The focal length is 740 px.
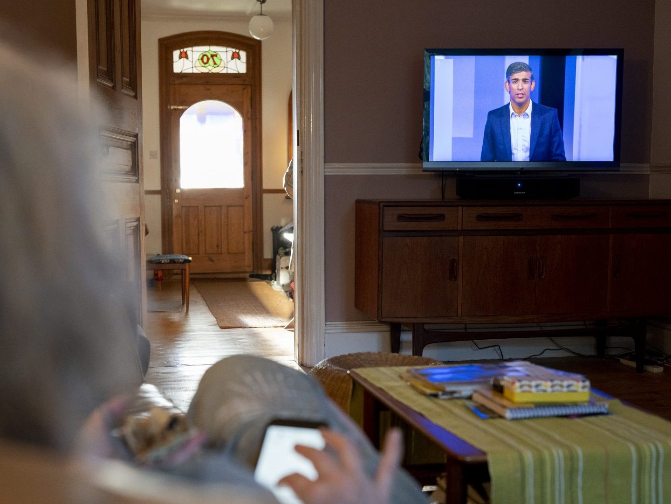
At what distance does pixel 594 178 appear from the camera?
4358 mm

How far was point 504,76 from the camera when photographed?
3893 millimetres

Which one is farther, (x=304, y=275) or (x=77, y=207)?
(x=304, y=275)

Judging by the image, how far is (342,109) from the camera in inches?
159

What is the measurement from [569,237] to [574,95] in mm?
774

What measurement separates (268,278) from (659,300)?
15.5 ft

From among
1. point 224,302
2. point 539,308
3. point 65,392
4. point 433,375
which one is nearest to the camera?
point 65,392

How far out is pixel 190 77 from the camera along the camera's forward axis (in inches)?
317

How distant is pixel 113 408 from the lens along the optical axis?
0.52 m

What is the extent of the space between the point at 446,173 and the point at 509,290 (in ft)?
2.55

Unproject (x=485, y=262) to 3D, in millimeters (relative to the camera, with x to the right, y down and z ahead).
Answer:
(746, 52, 3719)

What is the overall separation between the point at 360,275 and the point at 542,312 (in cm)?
95

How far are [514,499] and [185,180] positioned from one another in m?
7.08

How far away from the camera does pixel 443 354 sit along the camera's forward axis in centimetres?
420

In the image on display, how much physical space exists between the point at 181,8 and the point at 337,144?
4.47 meters

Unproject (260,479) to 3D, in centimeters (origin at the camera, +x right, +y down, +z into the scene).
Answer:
(-7, 21, 68)

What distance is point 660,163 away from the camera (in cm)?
433

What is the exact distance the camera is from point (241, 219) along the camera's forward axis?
8330mm

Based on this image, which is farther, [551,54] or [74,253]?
[551,54]

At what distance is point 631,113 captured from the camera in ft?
14.4

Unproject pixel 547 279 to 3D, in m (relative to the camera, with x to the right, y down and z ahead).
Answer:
(1.07, 0.14, 3.79)

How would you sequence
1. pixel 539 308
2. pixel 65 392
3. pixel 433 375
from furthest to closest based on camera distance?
1. pixel 539 308
2. pixel 433 375
3. pixel 65 392
